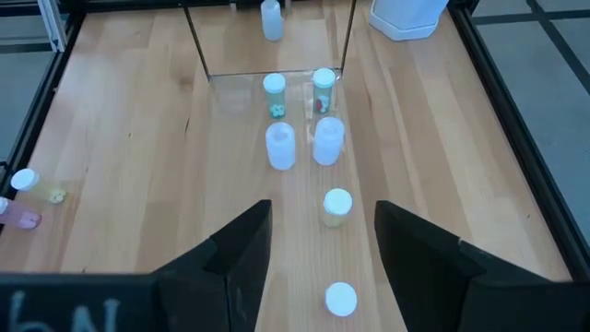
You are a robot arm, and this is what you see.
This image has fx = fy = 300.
(1) If someone denied that the white cap near (341, 294) is nearer the camera than the pink bottle near (17, 216), would they be wrong or right?
(A) right (B) wrong
Solution: (B)
(2) If the photo were a map with north at the top, would the yellowish bottle near (28, 183) be south of the white cap near (341, 294)?
(A) yes (B) no
Solution: (B)
(3) If this image were rotated a full 360 degrees, on which side of the pink bottle near (17, 216) would the white cap near (341, 294) be, left or right?
(A) left (B) right
Solution: (B)
(4) If the yellowish bottle near (28, 183) were moved to the other side of the white cap near (341, 294), which way would it travel in the picture, left or right?
(A) left (B) right
Solution: (B)
(5) Suppose we store range-from-camera for the white cap near (341, 294) and the pink bottle near (17, 216). Which gets the minimum of the two ranges, the white cap near (341, 294) or the pink bottle near (17, 216)?
(A) the pink bottle (B) the white cap
Solution: (B)
(6) After mirroring the image top-to-bottom, on which side of the gripper, left or right, would the yellowish bottle near (28, 183) sit?
(A) right (B) left
Solution: (B)
